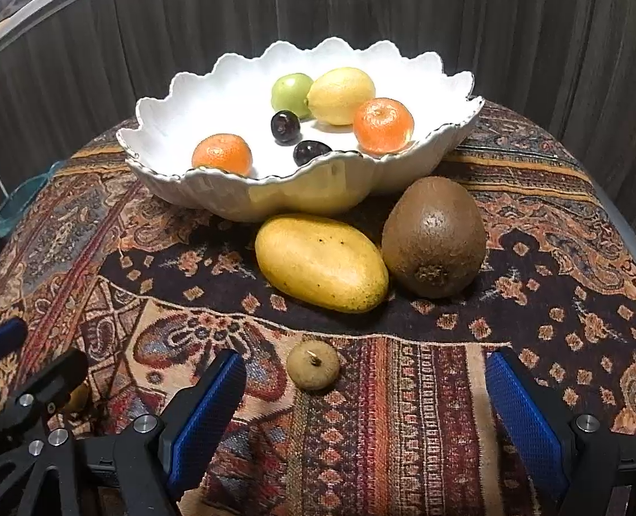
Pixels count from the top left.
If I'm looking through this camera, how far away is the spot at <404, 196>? The depth of the spot at <404, 196> is 16.7 cm.
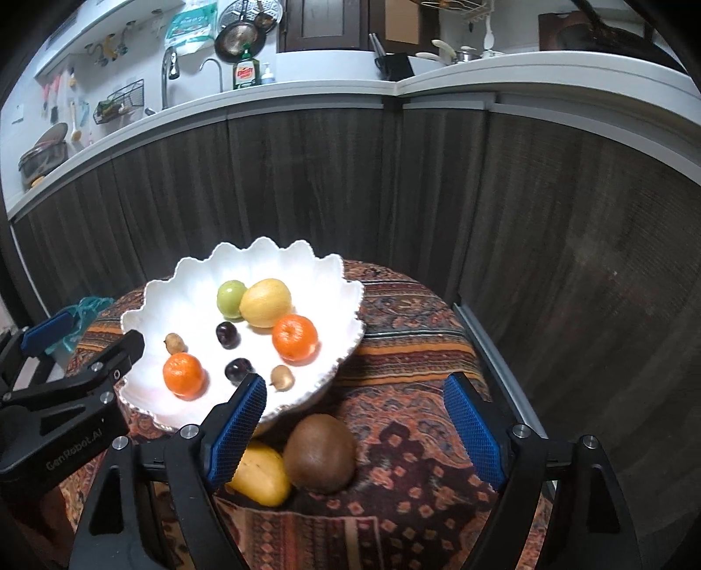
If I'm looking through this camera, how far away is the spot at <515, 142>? The depth of the spot at <515, 142> is 24.4 cm.
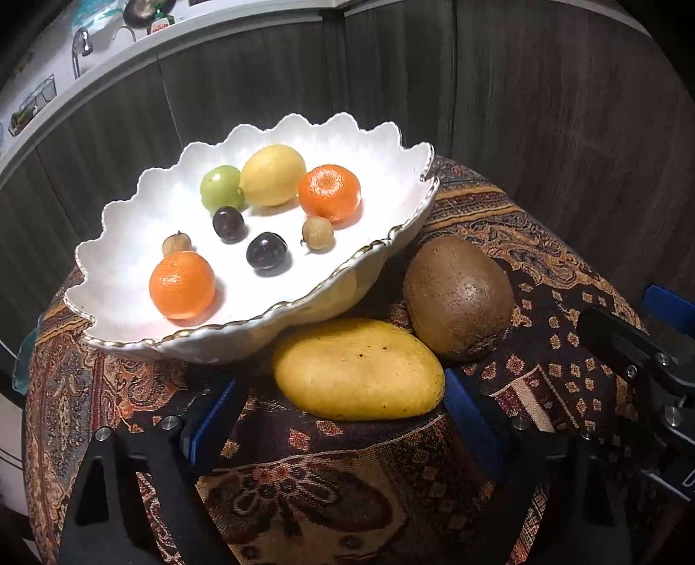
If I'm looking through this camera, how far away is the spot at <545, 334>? The depth of the spot at <545, 334> is 13.3 cm.
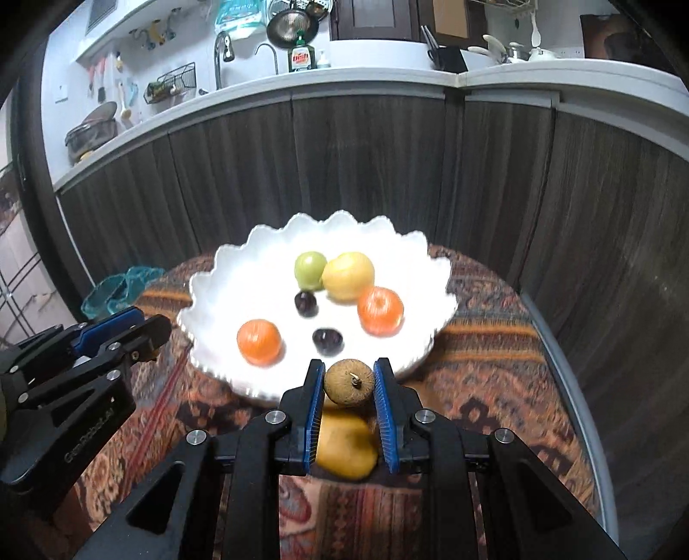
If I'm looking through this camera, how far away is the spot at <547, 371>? The depth of the spot at <547, 371> is 22.8 cm.
